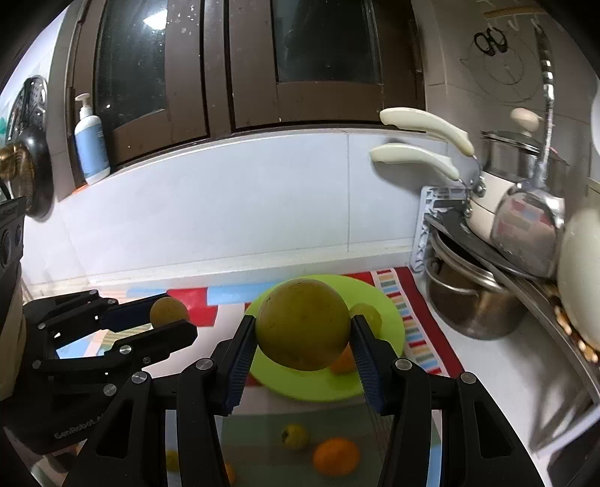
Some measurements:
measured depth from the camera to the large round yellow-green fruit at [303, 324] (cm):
9.9
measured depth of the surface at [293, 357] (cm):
10.0
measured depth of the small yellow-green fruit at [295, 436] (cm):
16.6
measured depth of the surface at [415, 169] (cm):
33.5
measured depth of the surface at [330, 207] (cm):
35.8
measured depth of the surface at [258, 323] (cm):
10.9
